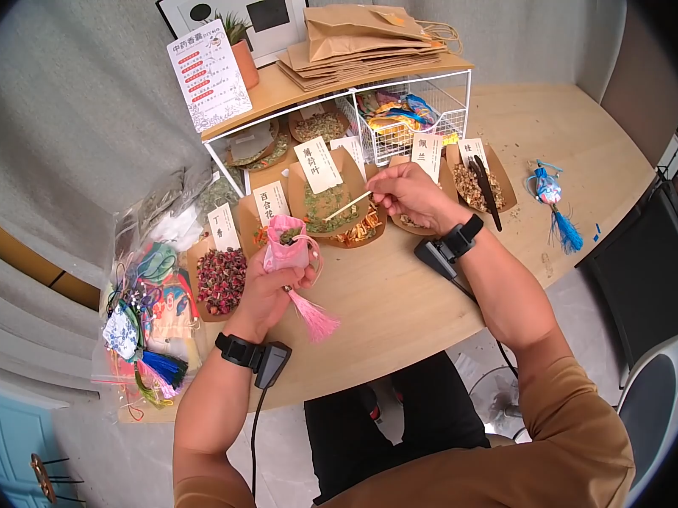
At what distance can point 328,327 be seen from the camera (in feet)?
1.203

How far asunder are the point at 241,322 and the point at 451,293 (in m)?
0.303

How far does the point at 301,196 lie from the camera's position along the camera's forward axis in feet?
1.419

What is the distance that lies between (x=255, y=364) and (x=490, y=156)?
0.558 m

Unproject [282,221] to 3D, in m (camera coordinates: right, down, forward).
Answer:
(-0.075, -0.043, 0.338)

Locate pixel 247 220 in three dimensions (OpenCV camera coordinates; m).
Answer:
(-0.161, -0.059, 0.441)

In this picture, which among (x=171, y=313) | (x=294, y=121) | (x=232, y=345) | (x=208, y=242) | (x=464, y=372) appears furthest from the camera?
(x=464, y=372)

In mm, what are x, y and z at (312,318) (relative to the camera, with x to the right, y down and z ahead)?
(-38, 94, 373)

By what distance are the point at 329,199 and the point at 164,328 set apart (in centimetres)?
36.7

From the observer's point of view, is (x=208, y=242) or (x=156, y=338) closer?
(x=156, y=338)

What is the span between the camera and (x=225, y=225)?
0.434m

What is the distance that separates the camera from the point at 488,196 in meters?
0.392

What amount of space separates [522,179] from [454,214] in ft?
0.962

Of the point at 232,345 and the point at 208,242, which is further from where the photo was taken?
the point at 208,242

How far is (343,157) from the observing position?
43.5 cm

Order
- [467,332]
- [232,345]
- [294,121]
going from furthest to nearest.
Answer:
[294,121], [467,332], [232,345]

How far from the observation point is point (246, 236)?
1.401ft

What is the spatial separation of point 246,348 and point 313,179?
0.300 metres

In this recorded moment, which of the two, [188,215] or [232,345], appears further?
[188,215]

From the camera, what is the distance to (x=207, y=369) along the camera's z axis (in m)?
0.287

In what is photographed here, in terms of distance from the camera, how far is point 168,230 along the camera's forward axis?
486 millimetres

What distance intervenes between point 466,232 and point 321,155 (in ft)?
0.922

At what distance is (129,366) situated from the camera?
32.5 centimetres
